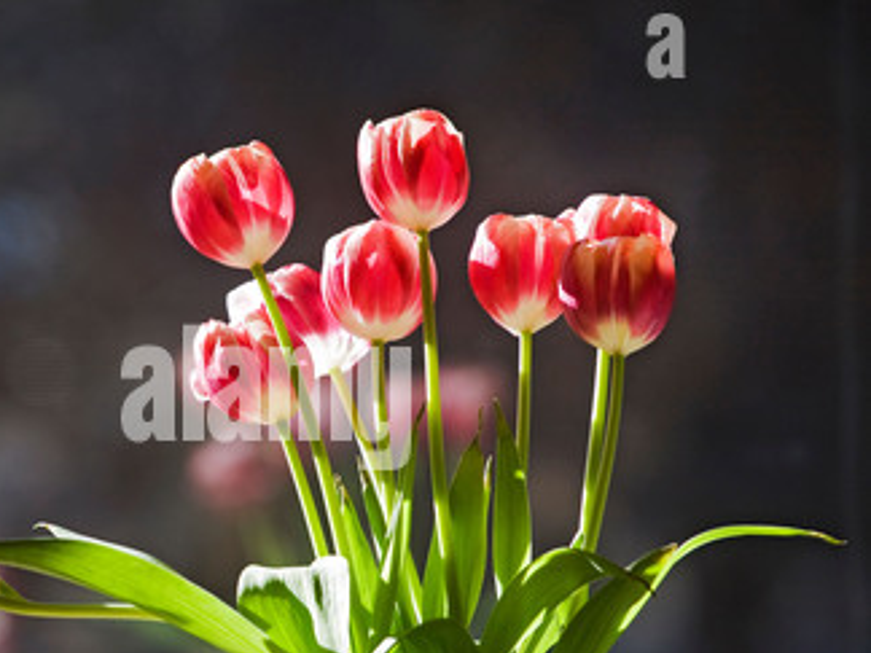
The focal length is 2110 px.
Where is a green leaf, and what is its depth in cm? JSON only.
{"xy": [157, 600], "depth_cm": 90.1}
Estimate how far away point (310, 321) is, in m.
1.002
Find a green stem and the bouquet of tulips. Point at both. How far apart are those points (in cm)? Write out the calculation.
Green stem: at (434, 404), depth ≈ 96.0 cm
Bouquet of tulips: at (358, 522), depth ≈ 98.9 cm
Gap across the image ≈ 6.4 cm
Depth gap = 98.9 - 96.0 = 2.9 cm
Straight-line distance = √(gap across the image² + depth gap²) = √(6.4² + 2.9²) = 7.0 cm
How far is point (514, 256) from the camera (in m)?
0.949
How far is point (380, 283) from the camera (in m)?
0.939
